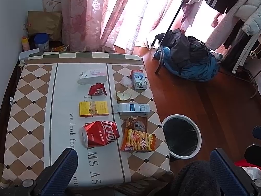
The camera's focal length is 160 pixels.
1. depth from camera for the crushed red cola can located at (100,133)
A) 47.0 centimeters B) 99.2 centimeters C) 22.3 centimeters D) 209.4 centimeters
A
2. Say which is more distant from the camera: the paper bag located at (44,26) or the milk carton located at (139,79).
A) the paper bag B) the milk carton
A
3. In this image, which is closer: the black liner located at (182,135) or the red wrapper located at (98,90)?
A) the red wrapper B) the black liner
A
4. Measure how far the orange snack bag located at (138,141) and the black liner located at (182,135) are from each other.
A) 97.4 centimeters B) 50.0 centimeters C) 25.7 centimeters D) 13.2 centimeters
B
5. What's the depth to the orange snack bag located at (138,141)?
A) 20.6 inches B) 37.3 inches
A
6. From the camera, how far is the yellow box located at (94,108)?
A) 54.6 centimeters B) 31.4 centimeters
A
